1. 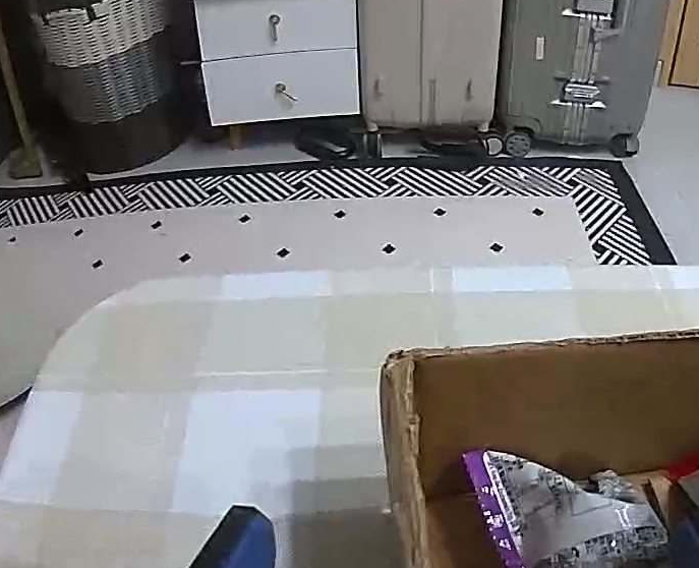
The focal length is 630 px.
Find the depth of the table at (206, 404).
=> Roughly 0.346 m
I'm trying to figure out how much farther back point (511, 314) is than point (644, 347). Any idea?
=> Roughly 0.169 m
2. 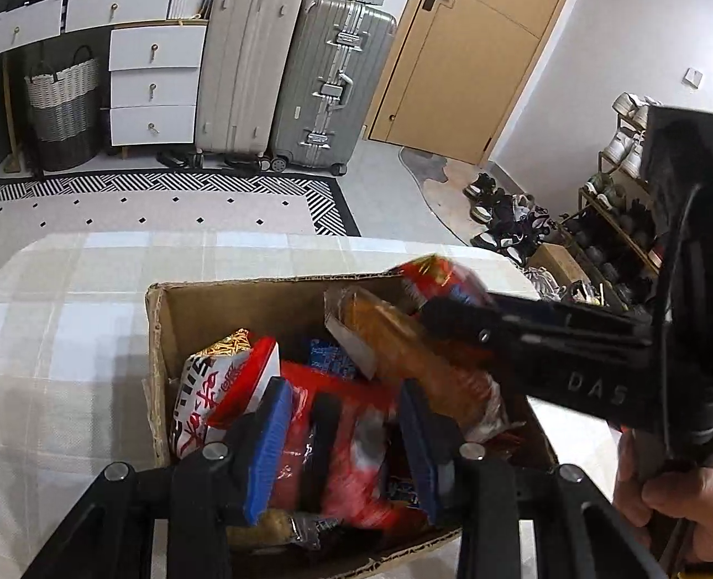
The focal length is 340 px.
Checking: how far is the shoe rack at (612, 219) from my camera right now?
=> Roughly 1.230 m
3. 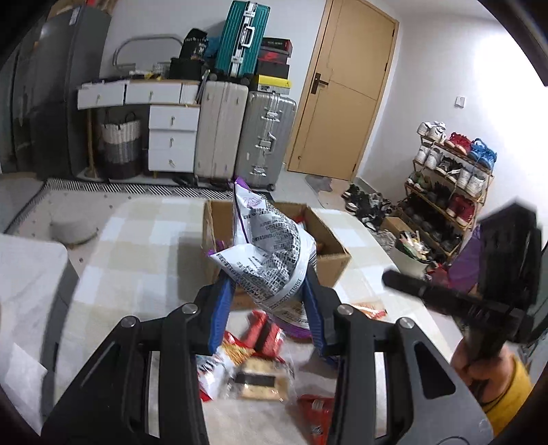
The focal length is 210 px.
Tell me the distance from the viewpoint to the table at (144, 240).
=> Roughly 0.416 m
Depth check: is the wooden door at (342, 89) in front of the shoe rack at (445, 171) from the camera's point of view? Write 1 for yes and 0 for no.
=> 0
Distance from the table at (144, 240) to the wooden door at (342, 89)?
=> Roughly 2.402 m
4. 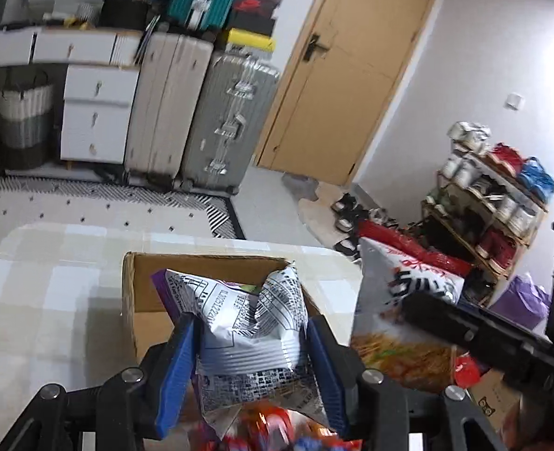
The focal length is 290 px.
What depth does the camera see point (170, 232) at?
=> Roughly 1.275 m
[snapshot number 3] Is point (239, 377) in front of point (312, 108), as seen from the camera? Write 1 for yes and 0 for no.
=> 1
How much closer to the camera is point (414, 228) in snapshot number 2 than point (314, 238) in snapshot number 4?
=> 0.288 m
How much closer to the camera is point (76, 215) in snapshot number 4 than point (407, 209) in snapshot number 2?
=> 0.465 m
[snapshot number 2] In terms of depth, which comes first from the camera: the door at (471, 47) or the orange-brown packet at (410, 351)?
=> The orange-brown packet
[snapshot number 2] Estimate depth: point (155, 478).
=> Roughly 0.066 m
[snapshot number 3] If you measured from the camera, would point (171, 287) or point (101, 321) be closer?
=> Point (101, 321)
